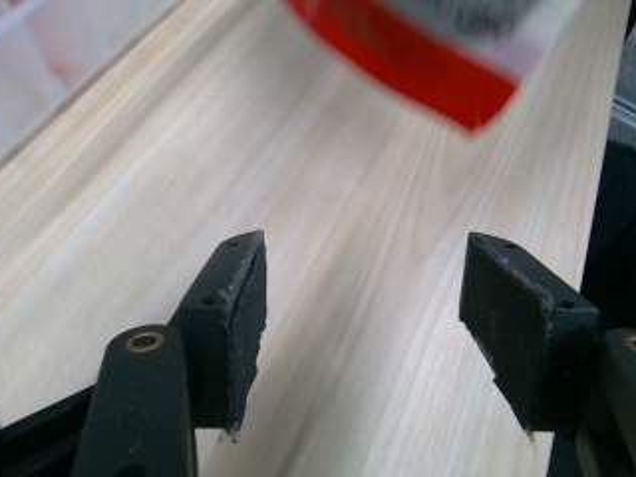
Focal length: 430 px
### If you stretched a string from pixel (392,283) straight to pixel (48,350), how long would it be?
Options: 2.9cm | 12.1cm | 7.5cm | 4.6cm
12.1cm

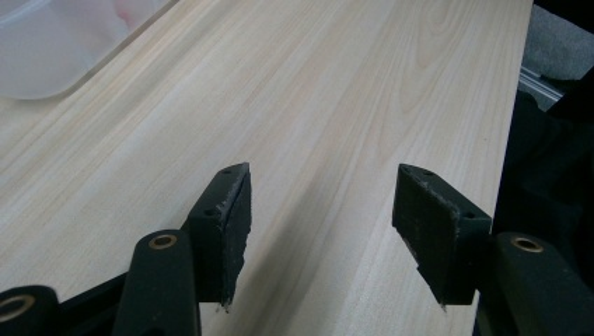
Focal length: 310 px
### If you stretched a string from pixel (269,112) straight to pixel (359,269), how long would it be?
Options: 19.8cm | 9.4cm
9.4cm

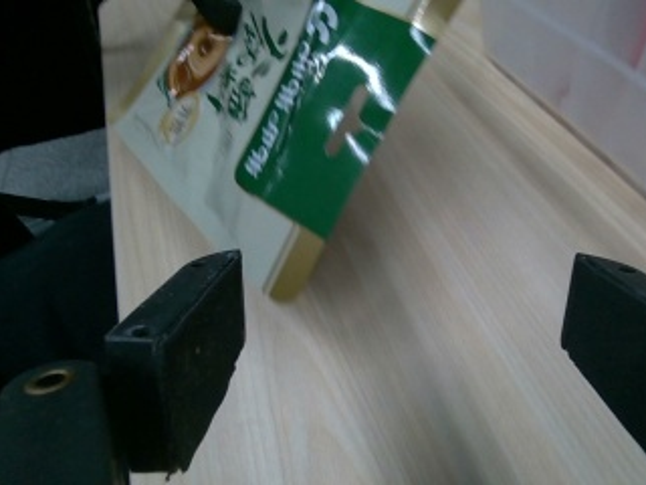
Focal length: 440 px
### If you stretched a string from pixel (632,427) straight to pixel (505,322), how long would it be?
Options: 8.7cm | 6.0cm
8.7cm

